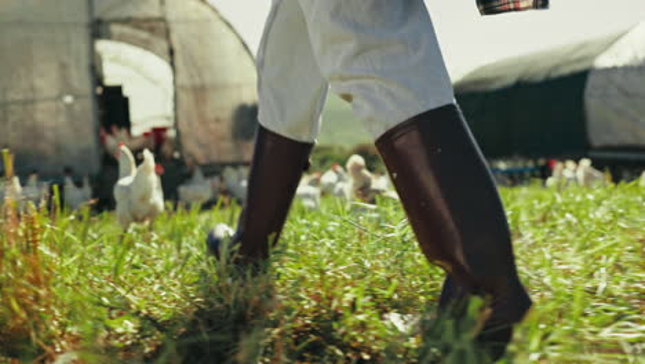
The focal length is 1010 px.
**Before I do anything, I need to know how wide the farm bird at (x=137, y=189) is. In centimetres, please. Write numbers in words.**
twenty-two centimetres

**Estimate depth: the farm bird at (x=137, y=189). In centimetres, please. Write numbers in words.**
four hundred seventy-two centimetres

